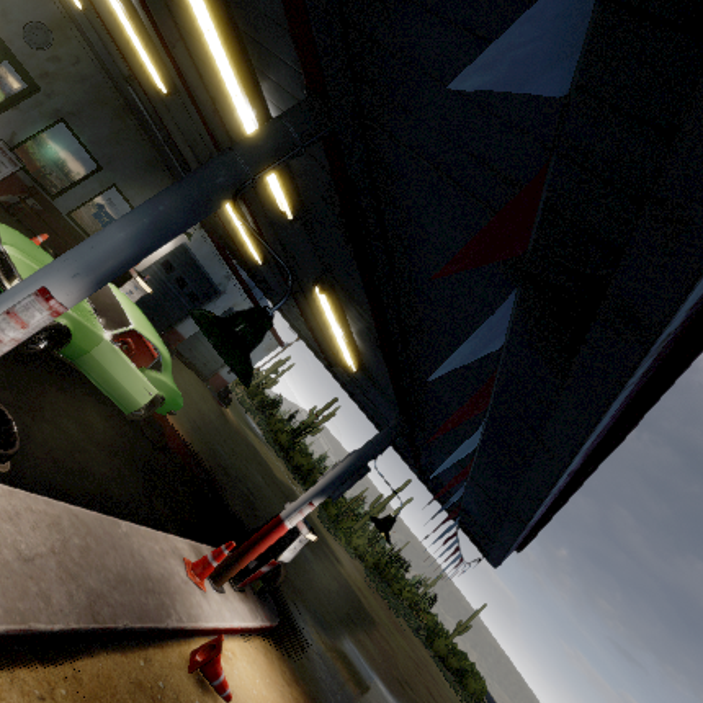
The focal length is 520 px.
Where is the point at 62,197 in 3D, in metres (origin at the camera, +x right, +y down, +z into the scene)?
(-7.84, -4.25, 13.97)

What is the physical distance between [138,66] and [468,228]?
869 cm

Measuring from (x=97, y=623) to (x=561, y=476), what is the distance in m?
4.32

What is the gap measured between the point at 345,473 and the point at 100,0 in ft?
28.3

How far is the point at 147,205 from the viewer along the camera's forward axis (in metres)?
3.06

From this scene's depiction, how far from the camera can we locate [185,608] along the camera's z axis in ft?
22.6

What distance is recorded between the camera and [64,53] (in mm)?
11602

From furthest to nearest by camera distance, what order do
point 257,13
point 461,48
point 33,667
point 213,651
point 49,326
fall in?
point 49,326, point 213,651, point 33,667, point 257,13, point 461,48

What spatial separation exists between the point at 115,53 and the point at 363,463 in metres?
10.2

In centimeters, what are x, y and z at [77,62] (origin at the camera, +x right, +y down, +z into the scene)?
(-647, -685, 1190)

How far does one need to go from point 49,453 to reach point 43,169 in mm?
9700

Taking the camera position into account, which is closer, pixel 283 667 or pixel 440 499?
pixel 283 667

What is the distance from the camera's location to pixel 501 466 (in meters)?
6.43

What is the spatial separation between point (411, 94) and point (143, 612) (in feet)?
19.1

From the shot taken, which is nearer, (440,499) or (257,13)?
(257,13)

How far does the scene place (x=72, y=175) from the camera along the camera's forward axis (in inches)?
542

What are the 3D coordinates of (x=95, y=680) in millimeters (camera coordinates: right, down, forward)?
(-2239, 2860, 4835)

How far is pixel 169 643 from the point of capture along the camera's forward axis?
639 cm

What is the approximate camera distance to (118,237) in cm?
301

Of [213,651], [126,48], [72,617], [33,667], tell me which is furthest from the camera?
[126,48]

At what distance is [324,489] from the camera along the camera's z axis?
8550 millimetres

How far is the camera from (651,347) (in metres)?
2.01

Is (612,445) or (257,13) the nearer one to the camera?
(257,13)
